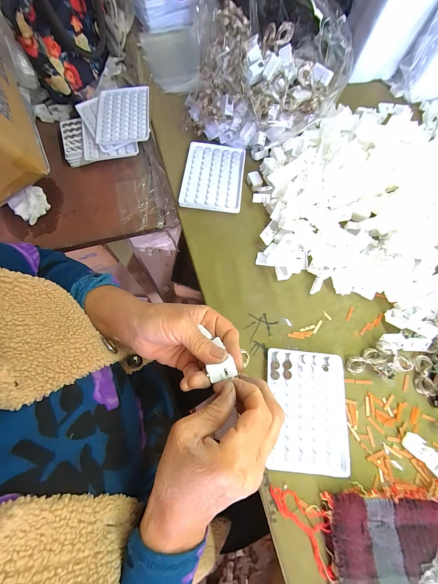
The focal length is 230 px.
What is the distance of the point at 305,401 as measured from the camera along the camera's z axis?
0.927 feet

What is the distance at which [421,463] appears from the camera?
265mm

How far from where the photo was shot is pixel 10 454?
0.167 meters

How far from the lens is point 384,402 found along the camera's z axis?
0.287m

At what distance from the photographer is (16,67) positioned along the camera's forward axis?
0.382m

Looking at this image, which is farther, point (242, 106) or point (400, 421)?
point (242, 106)

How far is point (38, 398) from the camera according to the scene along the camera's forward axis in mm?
194

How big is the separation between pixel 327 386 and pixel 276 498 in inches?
5.27

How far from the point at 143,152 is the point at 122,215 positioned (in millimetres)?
143

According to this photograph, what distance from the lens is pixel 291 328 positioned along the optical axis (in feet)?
1.022

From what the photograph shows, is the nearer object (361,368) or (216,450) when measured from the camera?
(216,450)

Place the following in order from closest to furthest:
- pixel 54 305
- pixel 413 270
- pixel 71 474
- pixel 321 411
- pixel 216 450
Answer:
pixel 216 450, pixel 71 474, pixel 54 305, pixel 321 411, pixel 413 270

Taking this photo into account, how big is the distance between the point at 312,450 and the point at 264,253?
24.8 centimetres

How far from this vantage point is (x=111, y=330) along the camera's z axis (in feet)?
0.893

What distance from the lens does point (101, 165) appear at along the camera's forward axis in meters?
0.444

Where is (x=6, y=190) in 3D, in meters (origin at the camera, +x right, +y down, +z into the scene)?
(-0.306, -0.146, 0.334)

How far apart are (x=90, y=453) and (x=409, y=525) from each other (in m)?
0.326

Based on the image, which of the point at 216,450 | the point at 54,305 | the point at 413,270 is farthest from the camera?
the point at 413,270

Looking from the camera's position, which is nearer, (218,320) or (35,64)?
(218,320)

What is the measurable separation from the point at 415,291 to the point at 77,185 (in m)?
0.574

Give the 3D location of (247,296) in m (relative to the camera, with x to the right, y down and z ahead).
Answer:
(0.039, 0.007, 0.324)

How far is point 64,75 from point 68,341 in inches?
19.42

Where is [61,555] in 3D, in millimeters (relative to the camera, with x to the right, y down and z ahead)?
(-107, 180, 156)
